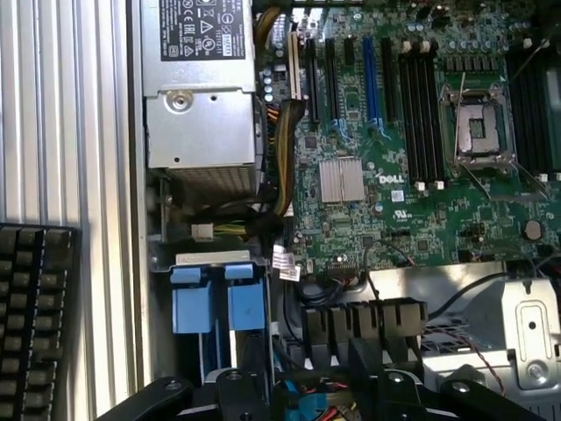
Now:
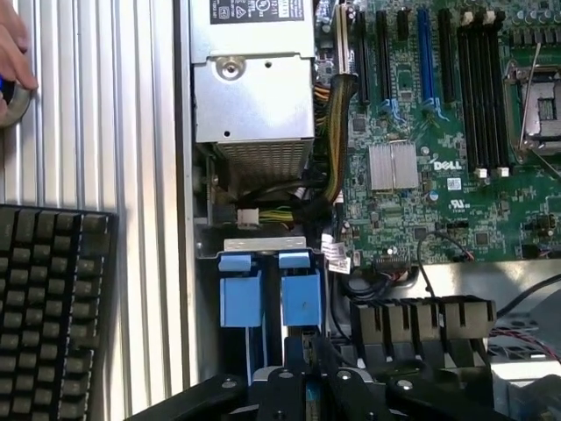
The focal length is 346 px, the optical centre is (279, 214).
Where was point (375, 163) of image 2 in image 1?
[325, 178]
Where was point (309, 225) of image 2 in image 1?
[266, 236]
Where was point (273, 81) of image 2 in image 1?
[219, 112]
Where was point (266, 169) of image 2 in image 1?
[221, 187]
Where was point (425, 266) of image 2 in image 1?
[372, 271]
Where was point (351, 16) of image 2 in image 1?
[302, 42]
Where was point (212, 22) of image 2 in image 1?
[163, 59]
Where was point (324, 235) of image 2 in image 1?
[276, 246]
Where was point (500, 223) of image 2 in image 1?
[439, 230]
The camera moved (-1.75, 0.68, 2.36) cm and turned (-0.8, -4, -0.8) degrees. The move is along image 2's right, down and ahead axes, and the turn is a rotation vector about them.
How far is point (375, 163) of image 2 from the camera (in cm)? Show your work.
Match in image 1: (325, 178)
Lens distortion: small
Without the rotation = (325, 178) rotated by (0.8, 4, 0.8) degrees = (350, 173)
Shift in x = 350 − 375 = -25 px
Pixels from centre = 350 − 279 = 71 px
Depth = (focal length × move right − pixels from centre × move ahead) / shift = (346 × (-1.75) − 71 × 2.36) / (-25) = (-605.5 − 167.56) / (-25) = -773.06 / (-25) = 30.9 cm
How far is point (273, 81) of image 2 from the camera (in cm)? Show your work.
Match in image 1: (219, 112)
Lens distortion: small
Without the rotation = (219, 112) rotated by (0.8, 4, 0.8) degrees = (245, 107)
Shift in x = 245 − 273 = -28 px
Pixels from centre = 245 − 279 = -34 px
Depth = (focal length × move right − pixels from centre × move ahead) / shift = (346 × (-1.75) − (-34) × 2.36) / (-28) = (-605.5 − (-80.24)) / (-28) = -525.26 / (-28) = 18.8 cm
